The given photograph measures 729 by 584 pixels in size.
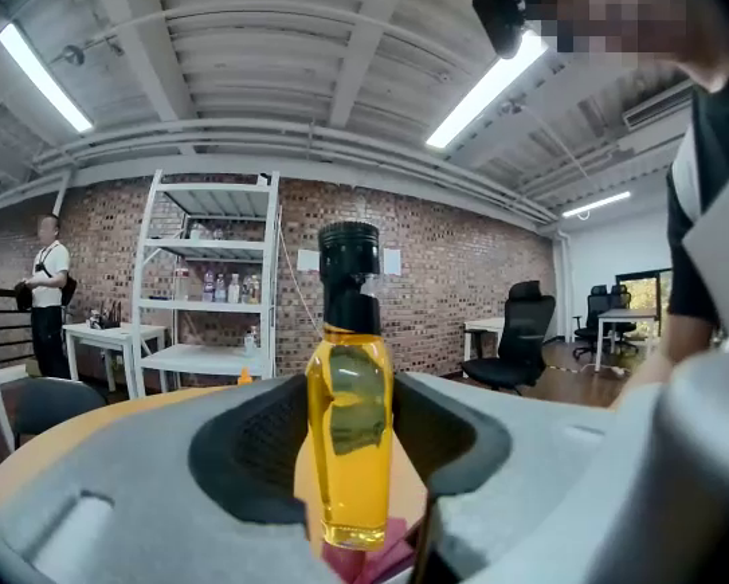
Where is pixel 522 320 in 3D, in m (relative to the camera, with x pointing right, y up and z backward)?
(1.376, -0.262, -1.534)

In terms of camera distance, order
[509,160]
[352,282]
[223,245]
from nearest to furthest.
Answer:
1. [352,282]
2. [223,245]
3. [509,160]

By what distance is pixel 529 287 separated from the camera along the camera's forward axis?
1477 mm

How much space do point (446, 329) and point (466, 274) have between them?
0.83 metres

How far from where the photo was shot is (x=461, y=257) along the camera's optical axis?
8.785 feet

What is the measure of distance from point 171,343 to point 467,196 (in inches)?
165.78

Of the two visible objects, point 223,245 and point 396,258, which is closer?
point 223,245

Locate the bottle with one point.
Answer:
(348, 426)

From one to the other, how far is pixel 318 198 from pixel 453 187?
1.78m

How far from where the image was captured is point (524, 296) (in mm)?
1535

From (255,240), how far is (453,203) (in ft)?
8.65

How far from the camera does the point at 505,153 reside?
2117 millimetres

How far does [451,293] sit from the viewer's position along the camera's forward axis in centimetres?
258.7

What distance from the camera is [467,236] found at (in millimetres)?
2749

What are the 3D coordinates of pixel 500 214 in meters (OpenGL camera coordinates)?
(2.389, 1.318, -3.057)

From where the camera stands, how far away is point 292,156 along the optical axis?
1.92 metres

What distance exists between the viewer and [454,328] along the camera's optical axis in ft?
8.50

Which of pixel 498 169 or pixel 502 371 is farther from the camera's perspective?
pixel 498 169
